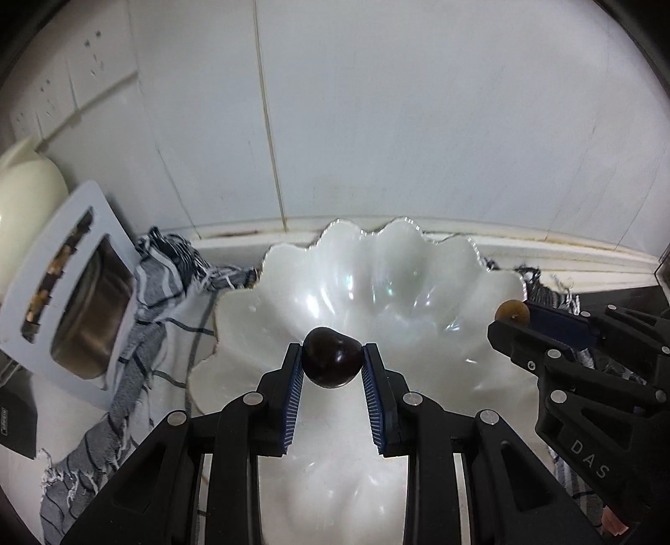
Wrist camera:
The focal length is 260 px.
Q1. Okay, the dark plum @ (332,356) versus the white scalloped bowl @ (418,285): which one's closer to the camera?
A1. The dark plum.

